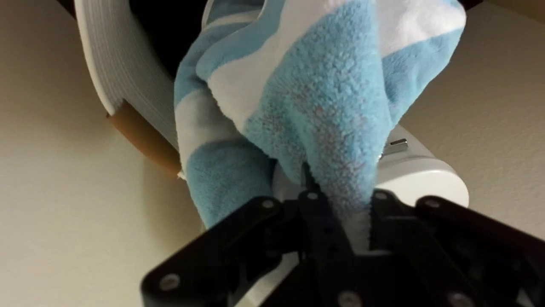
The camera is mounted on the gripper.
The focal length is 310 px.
Q: How far into the scene is point (418, 221), counting from the camera? Give it in millimeters. Format: JSON
A: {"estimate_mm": 103}
Q: Answer this for the image: point (266, 131) closer to the camera than point (525, 62)? Format: JSON
A: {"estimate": true}
Q: Is point (316, 170) more distant from the camera than 300 mm? Format: JSON
A: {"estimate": false}
Q: How far into the scene is point (42, 219), counting from the camera? Give it in millimeters. Format: JSON
A: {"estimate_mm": 589}
Q: How far are point (525, 62) and point (316, 170) from each other? Give it in millimeters. Format: JSON
A: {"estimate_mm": 954}
Q: Checking: how far is point (266, 131) from point (42, 219)? Give it in millimeters. Format: JSON
A: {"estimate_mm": 634}
